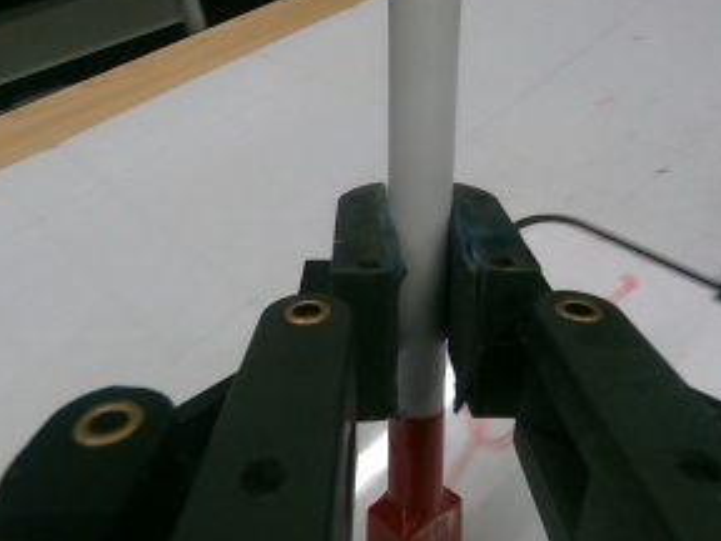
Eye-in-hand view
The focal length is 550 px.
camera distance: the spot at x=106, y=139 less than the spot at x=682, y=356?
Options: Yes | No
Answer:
No
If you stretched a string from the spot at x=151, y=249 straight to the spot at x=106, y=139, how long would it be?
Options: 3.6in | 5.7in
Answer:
3.6in
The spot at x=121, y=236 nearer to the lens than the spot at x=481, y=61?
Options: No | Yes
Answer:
Yes
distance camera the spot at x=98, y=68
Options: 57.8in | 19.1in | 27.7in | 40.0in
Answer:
57.8in
